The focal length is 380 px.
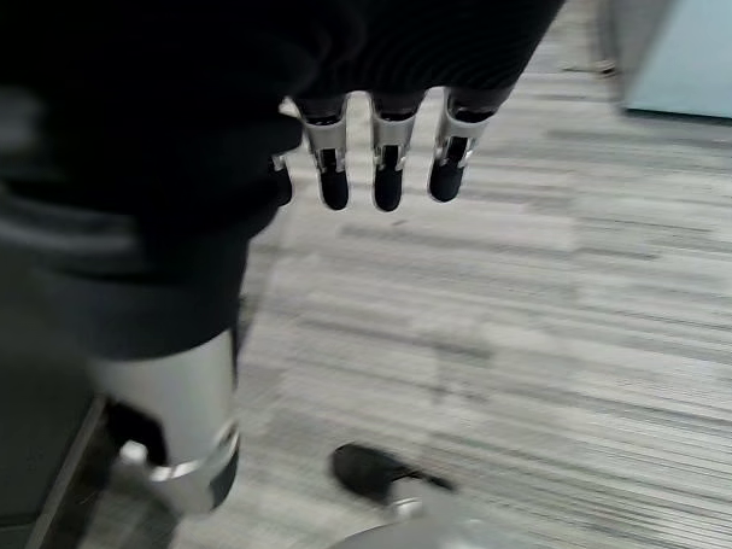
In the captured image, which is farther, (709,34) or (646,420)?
(709,34)

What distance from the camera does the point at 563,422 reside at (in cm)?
53.3

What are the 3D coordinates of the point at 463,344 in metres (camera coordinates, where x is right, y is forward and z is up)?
(0.154, 0.601, -0.112)

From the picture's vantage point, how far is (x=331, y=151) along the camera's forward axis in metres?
0.16

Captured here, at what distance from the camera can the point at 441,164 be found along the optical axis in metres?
0.17

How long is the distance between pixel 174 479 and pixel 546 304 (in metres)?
0.62

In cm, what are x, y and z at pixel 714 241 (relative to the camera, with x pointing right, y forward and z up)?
(58.1, 64.7, 5.4)

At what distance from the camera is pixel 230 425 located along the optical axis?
112mm

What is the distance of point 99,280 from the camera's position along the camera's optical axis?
0.06 meters

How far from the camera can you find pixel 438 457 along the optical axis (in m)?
0.53

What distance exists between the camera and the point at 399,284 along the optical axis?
0.67m

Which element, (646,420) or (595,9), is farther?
(595,9)

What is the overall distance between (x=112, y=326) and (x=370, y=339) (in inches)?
22.15

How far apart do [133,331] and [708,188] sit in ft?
3.04

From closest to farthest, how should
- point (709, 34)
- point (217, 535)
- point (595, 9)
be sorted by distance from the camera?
point (217, 535)
point (709, 34)
point (595, 9)

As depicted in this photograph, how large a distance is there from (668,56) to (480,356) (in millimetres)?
615

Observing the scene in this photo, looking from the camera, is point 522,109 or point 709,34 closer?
point 709,34

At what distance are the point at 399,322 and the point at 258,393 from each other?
257mm

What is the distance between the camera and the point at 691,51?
65.3cm

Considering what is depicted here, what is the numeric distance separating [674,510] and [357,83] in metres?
0.65

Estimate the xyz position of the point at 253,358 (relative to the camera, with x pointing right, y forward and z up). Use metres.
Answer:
(-0.189, 0.622, -0.142)

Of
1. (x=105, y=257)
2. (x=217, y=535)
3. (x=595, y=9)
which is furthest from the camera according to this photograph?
(x=595, y=9)

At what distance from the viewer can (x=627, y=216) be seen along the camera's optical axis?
68.7 cm
